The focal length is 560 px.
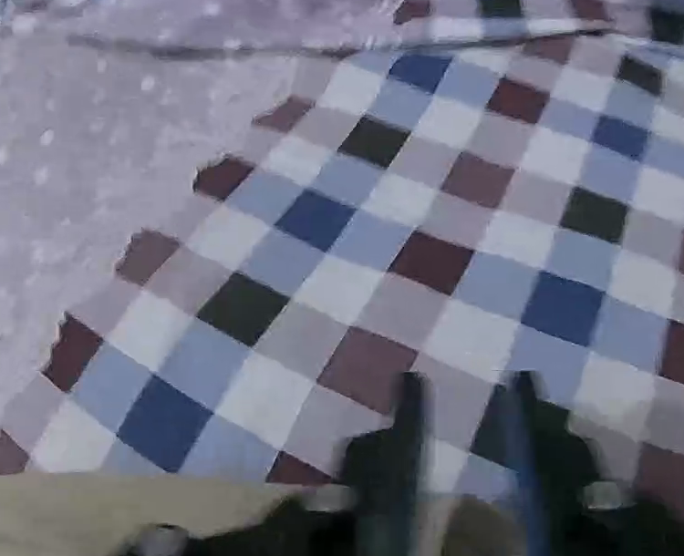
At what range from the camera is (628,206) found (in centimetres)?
20.3

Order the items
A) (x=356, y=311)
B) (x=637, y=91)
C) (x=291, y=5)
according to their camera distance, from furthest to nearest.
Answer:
(x=291, y=5) → (x=637, y=91) → (x=356, y=311)

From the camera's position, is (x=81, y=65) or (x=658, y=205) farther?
(x=81, y=65)

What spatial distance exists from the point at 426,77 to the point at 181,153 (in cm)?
12.2

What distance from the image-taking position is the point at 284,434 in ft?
0.562

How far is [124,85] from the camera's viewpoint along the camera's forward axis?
0.964 feet

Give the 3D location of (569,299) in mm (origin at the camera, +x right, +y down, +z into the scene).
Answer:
(79, 8, 185)

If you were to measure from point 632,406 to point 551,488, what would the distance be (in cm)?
10.1

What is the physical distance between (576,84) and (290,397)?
19.1 cm

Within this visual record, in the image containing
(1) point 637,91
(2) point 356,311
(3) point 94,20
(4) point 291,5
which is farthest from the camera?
(3) point 94,20

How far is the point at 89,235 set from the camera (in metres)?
0.231

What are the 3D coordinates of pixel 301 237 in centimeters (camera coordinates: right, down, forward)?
(-1.6, -1.5, 21.8)

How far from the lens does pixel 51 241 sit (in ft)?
0.760

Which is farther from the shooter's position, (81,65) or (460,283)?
(81,65)

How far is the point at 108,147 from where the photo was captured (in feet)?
0.869

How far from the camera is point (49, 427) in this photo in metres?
0.178

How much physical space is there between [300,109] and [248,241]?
76 millimetres

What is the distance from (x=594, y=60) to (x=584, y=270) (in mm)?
122

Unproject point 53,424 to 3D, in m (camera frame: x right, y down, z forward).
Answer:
(-0.107, 0.053, 0.179)

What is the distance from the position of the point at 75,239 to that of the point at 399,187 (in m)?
0.145

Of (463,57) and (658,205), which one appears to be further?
(463,57)

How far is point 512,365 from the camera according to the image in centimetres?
17.4

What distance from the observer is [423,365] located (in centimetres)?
17.9
